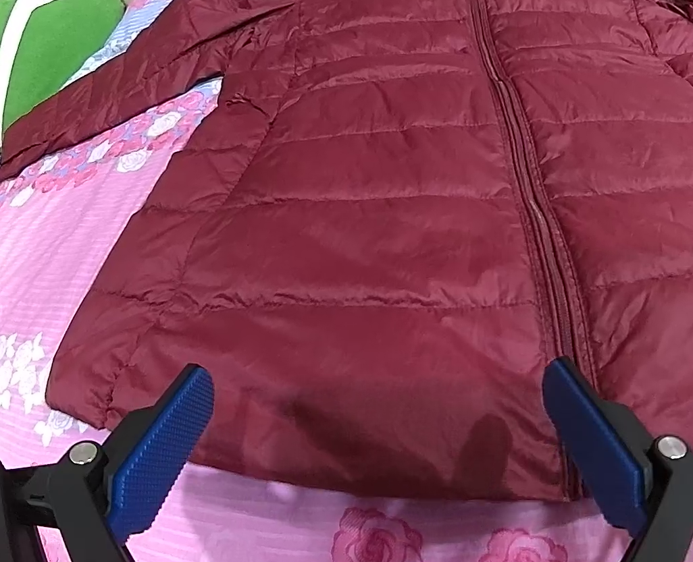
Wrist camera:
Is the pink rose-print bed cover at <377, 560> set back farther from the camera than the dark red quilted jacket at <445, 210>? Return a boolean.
false

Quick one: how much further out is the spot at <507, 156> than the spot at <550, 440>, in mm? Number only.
85

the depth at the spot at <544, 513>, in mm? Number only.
121

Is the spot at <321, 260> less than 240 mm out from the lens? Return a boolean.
true

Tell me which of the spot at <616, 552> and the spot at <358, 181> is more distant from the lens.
spot at <358, 181>

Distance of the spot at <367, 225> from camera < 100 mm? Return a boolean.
false

